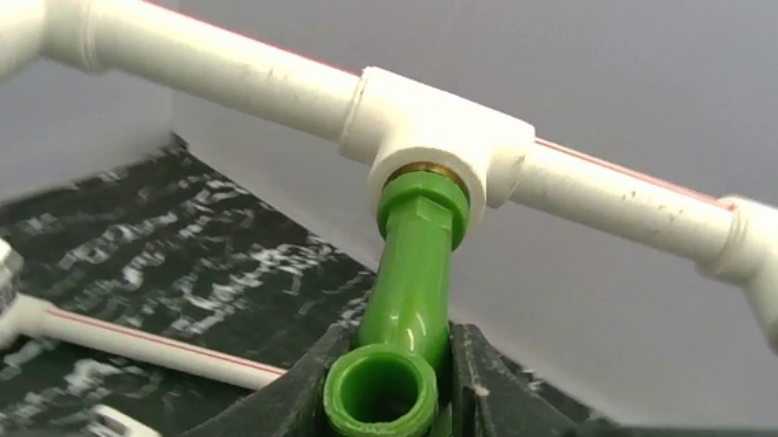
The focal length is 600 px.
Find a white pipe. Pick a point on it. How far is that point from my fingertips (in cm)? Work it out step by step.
Where the fingertips would meet: pixel (401, 338), depth ≈ 14.9 cm
White pipe: pixel (155, 43), depth ≈ 19.2 cm
Ahead = object depth - fingertip depth = 19.2 - 14.9 = 4.3 cm
Right of the fingertips ≈ -8.2 cm
Down from the fingertips ≈ -9.1 cm
Distance = sqrt(ahead^2 + right^2 + down^2) = sqrt(4.3^2 + (-8.2)^2 + (-9.1)^2) = 13.0 cm
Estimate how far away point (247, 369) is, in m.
0.548
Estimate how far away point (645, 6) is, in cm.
54.2
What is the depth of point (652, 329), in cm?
65.8
